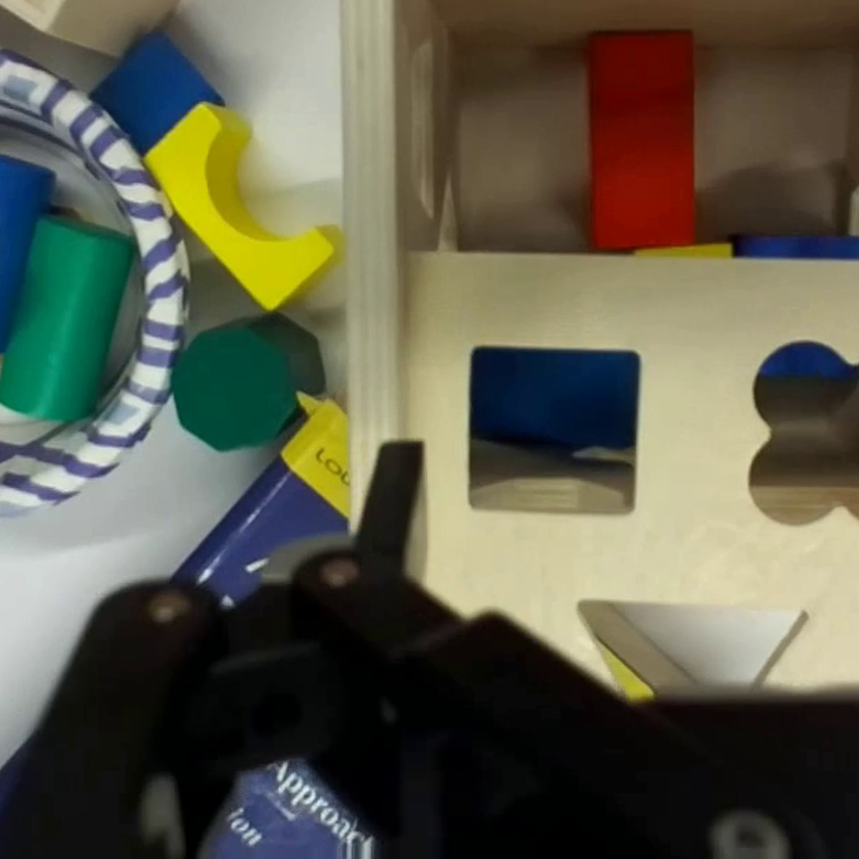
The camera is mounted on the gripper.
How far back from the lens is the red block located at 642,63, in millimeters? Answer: 272 mm
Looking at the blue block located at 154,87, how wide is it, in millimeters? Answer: 29 mm
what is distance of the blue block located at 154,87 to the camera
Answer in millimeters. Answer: 301 mm
